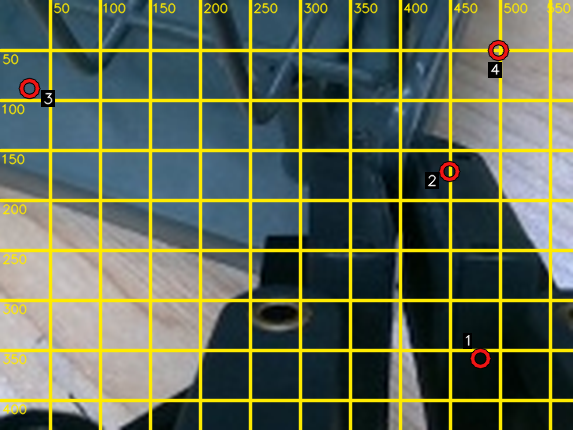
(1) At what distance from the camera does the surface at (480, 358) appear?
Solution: 7.8 centimetres
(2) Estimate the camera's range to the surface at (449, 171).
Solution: 9.3 centimetres
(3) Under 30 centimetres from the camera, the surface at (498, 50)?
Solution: Yes
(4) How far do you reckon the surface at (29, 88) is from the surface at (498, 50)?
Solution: 9.7 centimetres
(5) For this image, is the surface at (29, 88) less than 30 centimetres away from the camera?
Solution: Yes
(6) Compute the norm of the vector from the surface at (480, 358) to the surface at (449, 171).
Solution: 2.5 centimetres
